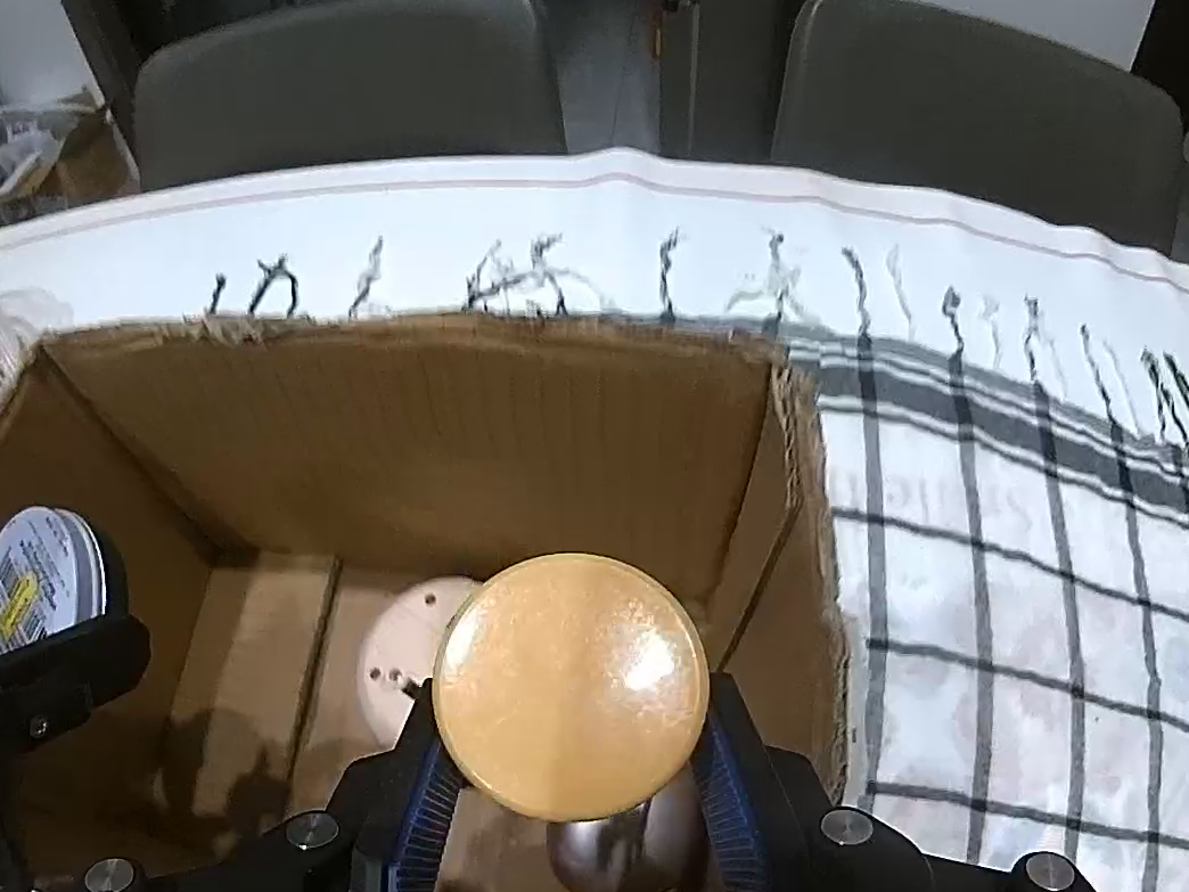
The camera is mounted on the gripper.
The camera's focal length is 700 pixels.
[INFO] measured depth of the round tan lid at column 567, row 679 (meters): 0.101
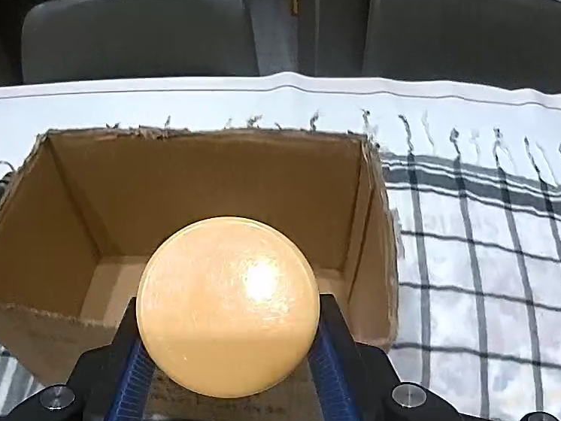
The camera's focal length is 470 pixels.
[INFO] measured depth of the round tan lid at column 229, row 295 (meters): 0.101
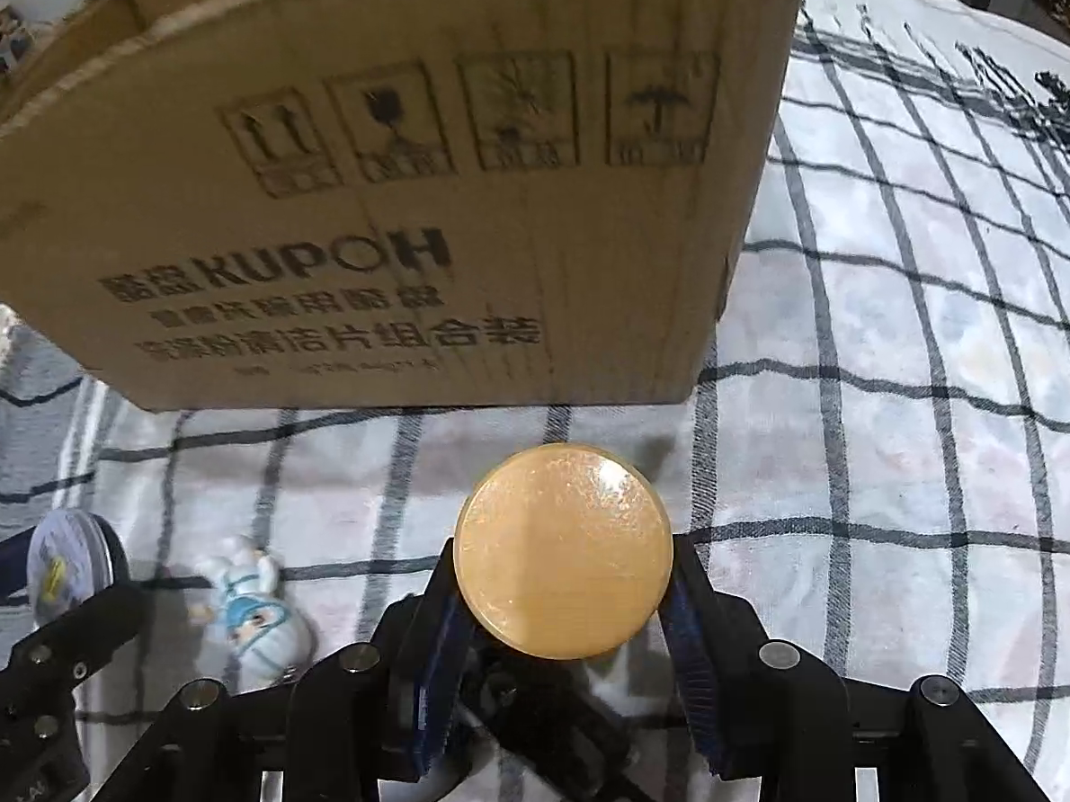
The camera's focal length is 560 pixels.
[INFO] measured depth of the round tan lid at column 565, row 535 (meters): 0.096
